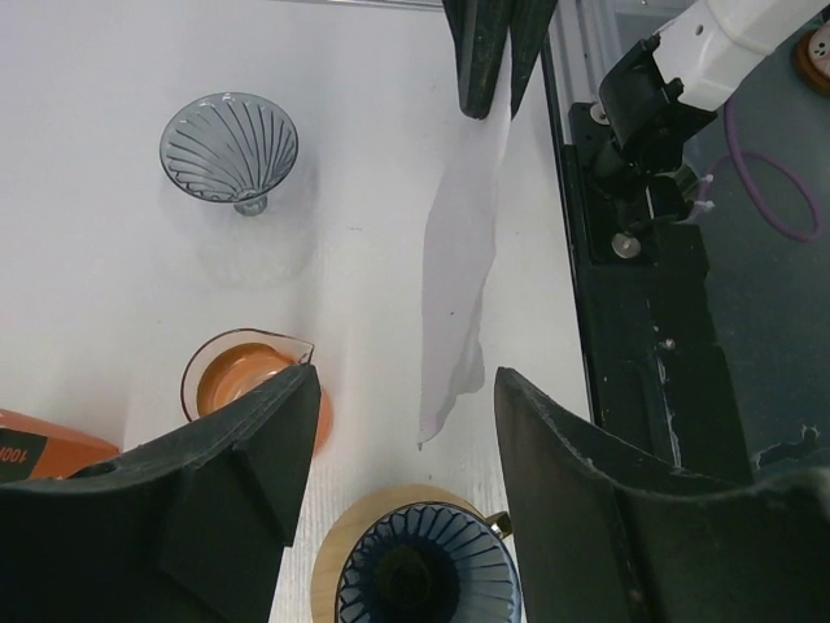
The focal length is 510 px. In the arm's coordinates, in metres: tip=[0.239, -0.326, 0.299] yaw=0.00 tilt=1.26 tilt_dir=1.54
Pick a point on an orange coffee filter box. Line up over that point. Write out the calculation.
Orange coffee filter box: pixel (39, 448)
Where the gripper would land: (383, 461)
Gap right in the image ≈ -0.213 m
Gap up in the image ≈ -0.006 m (as if seen from straight overhead; perspective puts the point's pixel above the landing spot)
Image right, in the arm's axes = (cos(yaw), sin(yaw)) = (cos(0.00), sin(0.00)) = (1.000, 0.000)
Image up, in the arm's axes = (-sin(yaw), cos(yaw)) = (0.000, 1.000)
Move = gap right × image right + gap up × image up = -0.213 × (1.000, 0.000) + (-0.006) × (0.000, 1.000) = (-0.213, -0.006) m
Target = tip + move = (0.239, -0.326) + (-0.213, -0.006) = (0.026, -0.332) m
Distance to move = √((-0.213)² + (-0.006)²) = 0.213 m
Lined up to begin with (within 0.02 m)? 0.213 ≥ 0.02, so no
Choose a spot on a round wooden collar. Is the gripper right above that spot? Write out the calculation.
Round wooden collar: pixel (339, 544)
Where the gripper would land: (383, 461)
Gap right in the image ≈ -0.027 m
Gap up in the image ≈ -0.058 m
Image right, in the arm's axes = (cos(yaw), sin(yaw)) = (cos(0.00), sin(0.00)) = (1.000, 0.000)
Image up, in the arm's axes = (-sin(yaw), cos(yaw)) = (0.000, 1.000)
Move = gap right × image right + gap up × image up = -0.027 × (1.000, 0.000) + (-0.058) × (0.000, 1.000) = (-0.027, -0.058) m
Target = tip + move = (0.239, -0.326) + (-0.027, -0.058) = (0.212, -0.384) m
Distance to move = √((-0.027)² + (-0.058)²) = 0.064 m
Lined up (within 0.02 m)? 0.064 ≥ 0.02, so no
